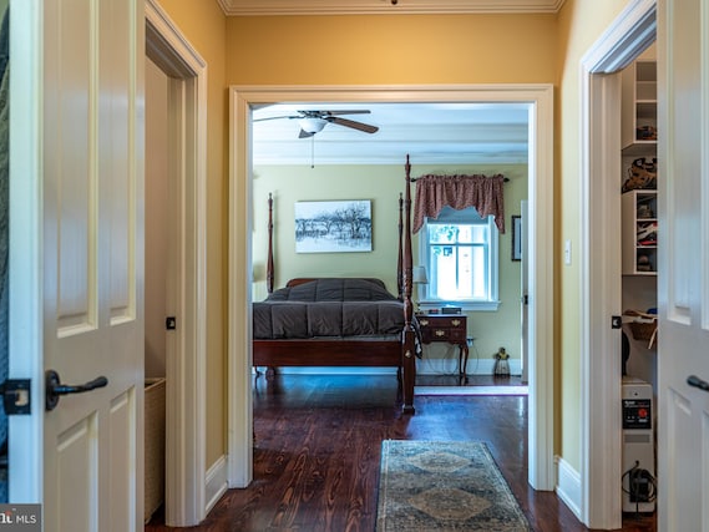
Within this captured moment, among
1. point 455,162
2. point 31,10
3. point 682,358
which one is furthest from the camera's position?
point 455,162

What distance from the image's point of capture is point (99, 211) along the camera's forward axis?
110cm

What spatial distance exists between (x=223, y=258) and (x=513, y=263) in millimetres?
4023

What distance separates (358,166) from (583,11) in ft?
12.1

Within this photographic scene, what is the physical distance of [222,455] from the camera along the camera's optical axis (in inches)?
99.0

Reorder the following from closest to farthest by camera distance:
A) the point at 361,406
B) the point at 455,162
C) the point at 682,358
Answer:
1. the point at 682,358
2. the point at 361,406
3. the point at 455,162

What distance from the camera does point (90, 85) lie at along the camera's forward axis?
1070mm

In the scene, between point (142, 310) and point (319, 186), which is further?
point (319, 186)

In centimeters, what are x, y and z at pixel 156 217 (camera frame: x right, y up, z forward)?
(-98, 24, 235)

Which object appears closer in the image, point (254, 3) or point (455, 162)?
point (254, 3)

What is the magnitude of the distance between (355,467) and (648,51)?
2.75 m

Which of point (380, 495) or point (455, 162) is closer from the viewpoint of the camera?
point (380, 495)

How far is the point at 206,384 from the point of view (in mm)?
2282

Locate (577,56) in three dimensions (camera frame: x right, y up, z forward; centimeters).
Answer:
(108, 102, 231)

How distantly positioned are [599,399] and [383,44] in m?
2.09

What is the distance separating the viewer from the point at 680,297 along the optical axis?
119 cm

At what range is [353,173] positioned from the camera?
5.80 metres

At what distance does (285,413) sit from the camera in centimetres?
401

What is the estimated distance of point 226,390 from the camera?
2.56 meters

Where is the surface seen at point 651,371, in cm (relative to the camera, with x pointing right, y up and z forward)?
(160, -57, 257)

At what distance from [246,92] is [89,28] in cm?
159

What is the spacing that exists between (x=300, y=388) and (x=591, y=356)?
3.31 metres

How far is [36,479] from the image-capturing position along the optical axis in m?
0.87
